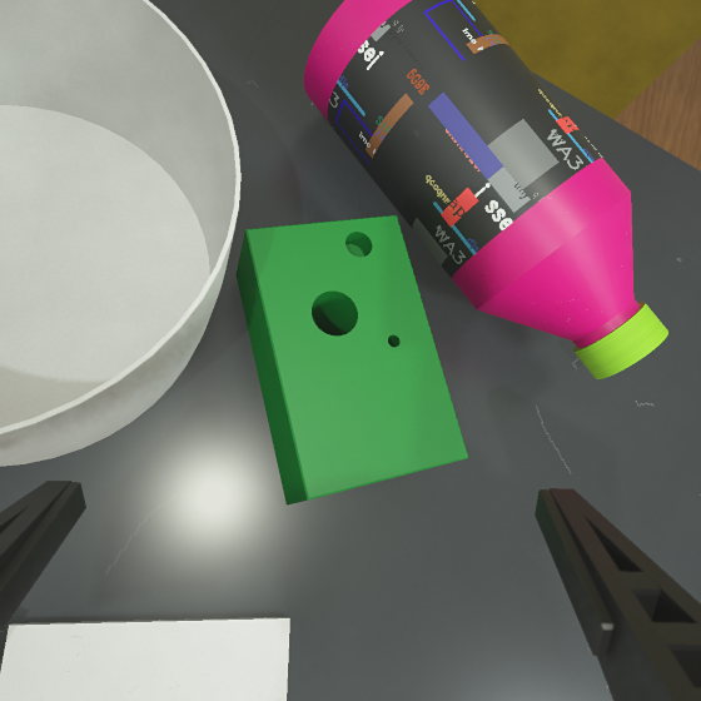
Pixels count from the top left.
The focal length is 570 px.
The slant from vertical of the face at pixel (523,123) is 81 degrees.
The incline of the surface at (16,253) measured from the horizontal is 0 degrees.
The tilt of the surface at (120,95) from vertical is 4 degrees.
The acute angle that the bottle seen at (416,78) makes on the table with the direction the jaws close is 50 degrees.
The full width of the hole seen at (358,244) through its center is 0.9 cm.
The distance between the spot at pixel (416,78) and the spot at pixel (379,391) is 10.3 cm.
